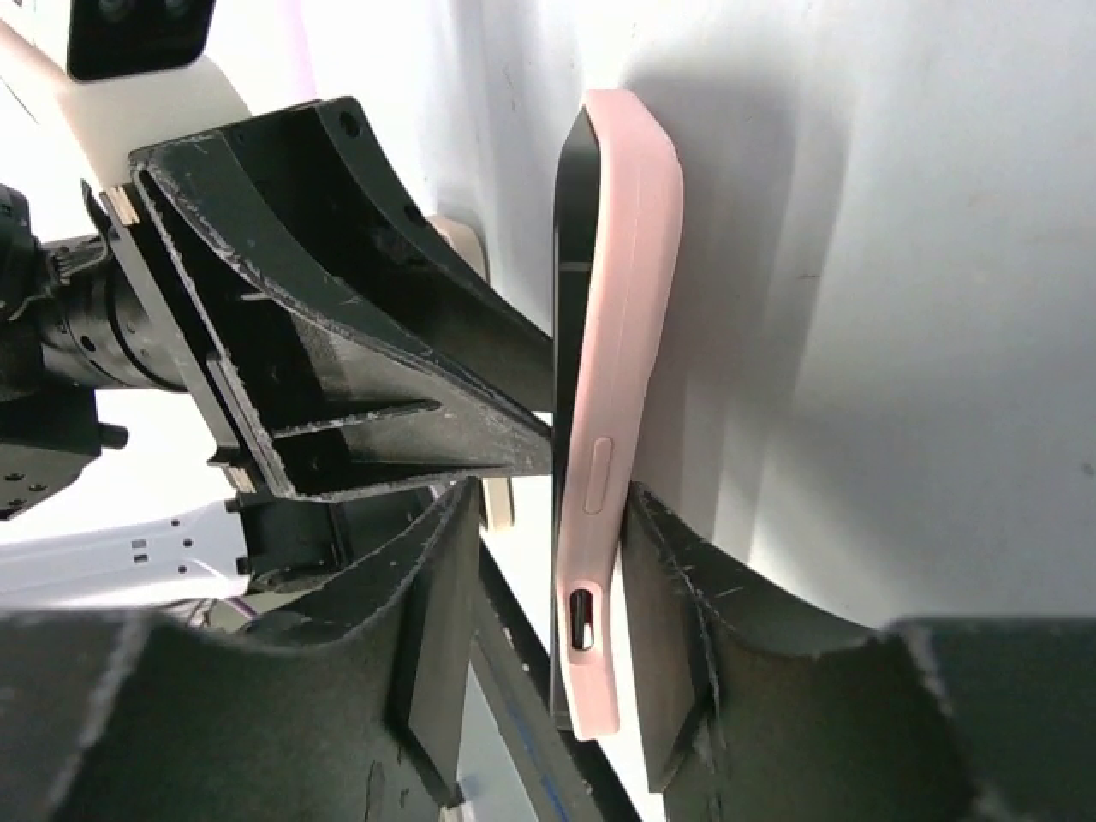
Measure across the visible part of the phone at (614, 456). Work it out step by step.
True span ≈ 14.0 cm
Edges: (610, 734), (620, 90)
Span in the image = √((620 - 610)² + (734 - 90)²) = 644 px
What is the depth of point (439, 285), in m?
0.20
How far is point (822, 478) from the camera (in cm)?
12.3
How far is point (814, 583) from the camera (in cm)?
13.1
